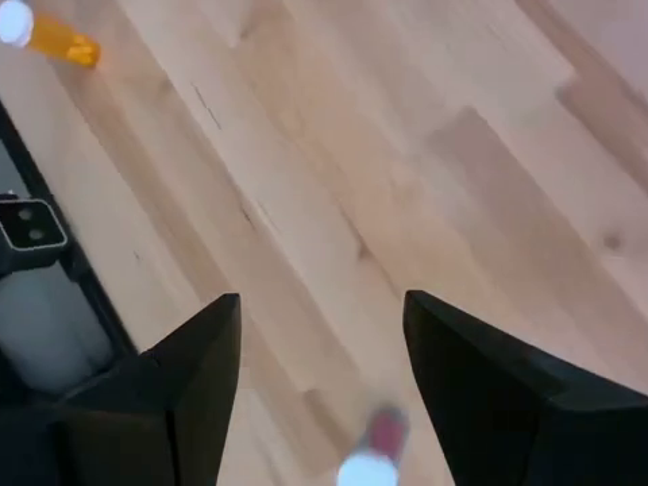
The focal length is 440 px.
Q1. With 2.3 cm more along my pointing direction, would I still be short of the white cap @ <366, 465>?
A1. yes

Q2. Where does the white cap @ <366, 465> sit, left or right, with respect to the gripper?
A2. Right, no doubt.

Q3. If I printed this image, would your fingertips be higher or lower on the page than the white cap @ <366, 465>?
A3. In the image, the fingertips appear higher than the white cap @ <366, 465>.

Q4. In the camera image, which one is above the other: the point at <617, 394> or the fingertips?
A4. In the camera image, the fingertips are above the point at <617, 394>.

